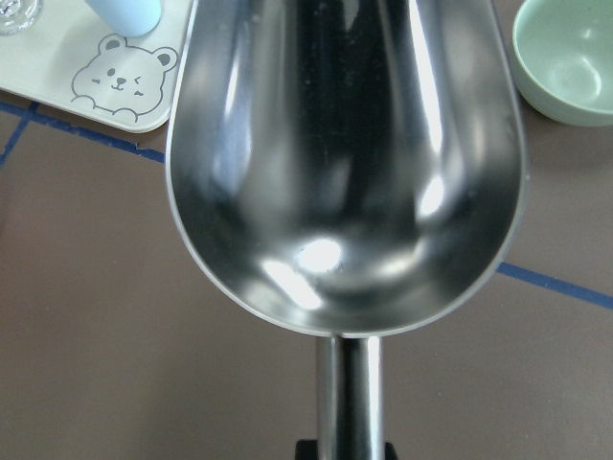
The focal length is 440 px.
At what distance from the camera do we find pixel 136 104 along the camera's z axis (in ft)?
1.42

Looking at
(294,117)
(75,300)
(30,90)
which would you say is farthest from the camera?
(30,90)

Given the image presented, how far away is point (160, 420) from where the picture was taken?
1.127 ft

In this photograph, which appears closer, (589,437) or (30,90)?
(589,437)

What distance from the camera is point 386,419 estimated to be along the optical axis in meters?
0.33

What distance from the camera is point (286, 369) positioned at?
348 mm

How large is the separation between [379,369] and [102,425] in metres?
0.32

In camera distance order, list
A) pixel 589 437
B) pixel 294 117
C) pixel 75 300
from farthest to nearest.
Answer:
1. pixel 75 300
2. pixel 589 437
3. pixel 294 117

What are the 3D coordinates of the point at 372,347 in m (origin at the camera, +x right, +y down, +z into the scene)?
(0.016, 0.030, 0.112)

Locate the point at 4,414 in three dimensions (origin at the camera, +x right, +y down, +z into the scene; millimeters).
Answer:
(-244, 149, 354)

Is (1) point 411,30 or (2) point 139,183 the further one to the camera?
(2) point 139,183

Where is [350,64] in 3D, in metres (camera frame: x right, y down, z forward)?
(0.013, -0.049, 0.132)

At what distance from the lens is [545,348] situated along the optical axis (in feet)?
1.11

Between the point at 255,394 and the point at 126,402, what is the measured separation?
103mm

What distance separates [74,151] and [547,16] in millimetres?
443

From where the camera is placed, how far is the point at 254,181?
0.451 ft

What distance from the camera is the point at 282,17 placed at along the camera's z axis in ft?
0.42

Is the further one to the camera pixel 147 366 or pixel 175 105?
pixel 147 366

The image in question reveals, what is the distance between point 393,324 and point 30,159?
17.14 inches

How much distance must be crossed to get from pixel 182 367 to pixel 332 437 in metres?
0.27

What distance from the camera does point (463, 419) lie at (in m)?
0.33

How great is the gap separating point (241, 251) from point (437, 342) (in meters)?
0.27

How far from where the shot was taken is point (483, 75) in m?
0.12
